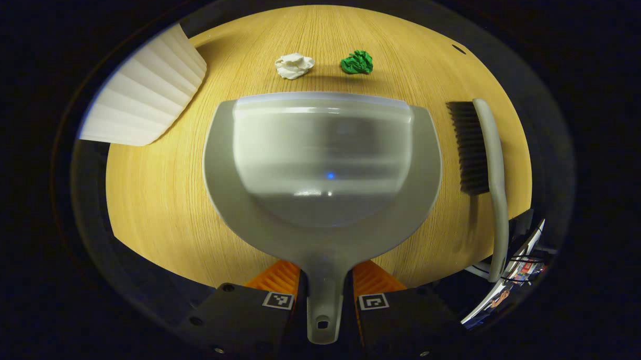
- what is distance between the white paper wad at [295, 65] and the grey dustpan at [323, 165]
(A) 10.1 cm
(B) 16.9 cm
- (B)
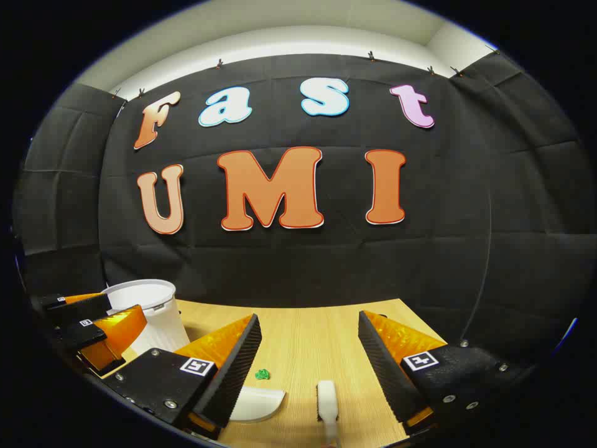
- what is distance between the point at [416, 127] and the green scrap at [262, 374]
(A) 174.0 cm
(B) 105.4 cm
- (B)
